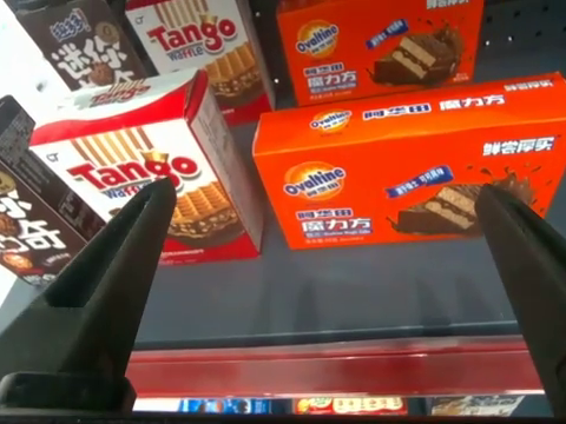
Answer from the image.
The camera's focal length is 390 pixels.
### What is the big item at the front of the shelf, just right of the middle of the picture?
An orange Ovaltine box

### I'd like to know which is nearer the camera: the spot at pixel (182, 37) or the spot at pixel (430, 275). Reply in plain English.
The spot at pixel (430, 275) is closest.

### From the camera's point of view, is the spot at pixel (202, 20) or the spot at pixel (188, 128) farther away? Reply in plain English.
The farther one is the spot at pixel (202, 20).

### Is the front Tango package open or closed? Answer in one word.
Closed

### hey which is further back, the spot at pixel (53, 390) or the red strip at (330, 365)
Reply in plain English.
My answer is the red strip at (330, 365).

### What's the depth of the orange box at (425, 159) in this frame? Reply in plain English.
About 211 millimetres.

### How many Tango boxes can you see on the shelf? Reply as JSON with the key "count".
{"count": 2}

